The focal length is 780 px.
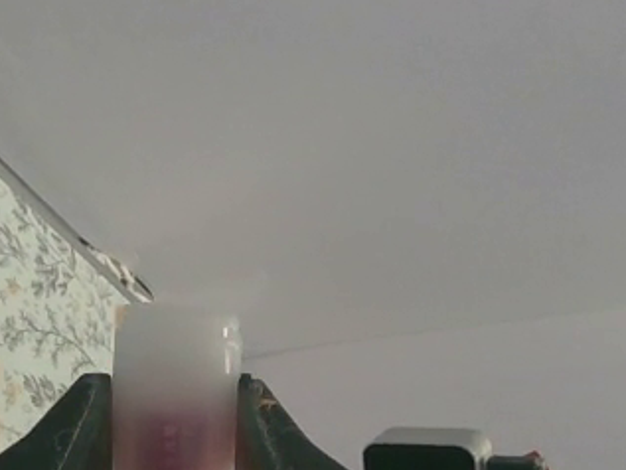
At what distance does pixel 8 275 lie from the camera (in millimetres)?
505

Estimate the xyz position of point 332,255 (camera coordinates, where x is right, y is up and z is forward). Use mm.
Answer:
(17, -21, 768)

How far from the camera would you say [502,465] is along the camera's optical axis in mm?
278

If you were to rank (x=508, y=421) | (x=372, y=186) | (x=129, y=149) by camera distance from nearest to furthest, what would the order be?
(x=129, y=149)
(x=372, y=186)
(x=508, y=421)

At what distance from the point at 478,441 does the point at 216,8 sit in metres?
0.304

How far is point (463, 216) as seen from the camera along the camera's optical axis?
2.366ft

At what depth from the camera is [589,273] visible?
844 mm

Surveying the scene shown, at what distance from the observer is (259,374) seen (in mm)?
967

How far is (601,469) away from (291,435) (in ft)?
2.708

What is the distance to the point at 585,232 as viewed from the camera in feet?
2.513

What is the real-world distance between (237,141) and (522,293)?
1.372 feet

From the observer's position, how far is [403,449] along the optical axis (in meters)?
0.284

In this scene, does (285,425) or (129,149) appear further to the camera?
(129,149)

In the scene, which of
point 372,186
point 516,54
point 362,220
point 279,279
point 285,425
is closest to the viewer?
point 285,425

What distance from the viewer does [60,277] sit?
58.3 cm

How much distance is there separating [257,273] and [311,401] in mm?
221

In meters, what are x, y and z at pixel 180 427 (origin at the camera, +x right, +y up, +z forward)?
(-0.024, -0.035, 0.137)

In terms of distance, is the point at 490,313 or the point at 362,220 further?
the point at 490,313

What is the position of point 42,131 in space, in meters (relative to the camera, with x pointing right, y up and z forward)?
(-0.197, 0.077, 0.551)

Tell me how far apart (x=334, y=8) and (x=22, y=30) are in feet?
0.624

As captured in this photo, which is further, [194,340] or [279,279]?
[279,279]

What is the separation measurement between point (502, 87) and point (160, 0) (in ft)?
0.805

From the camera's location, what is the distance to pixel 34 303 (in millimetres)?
534
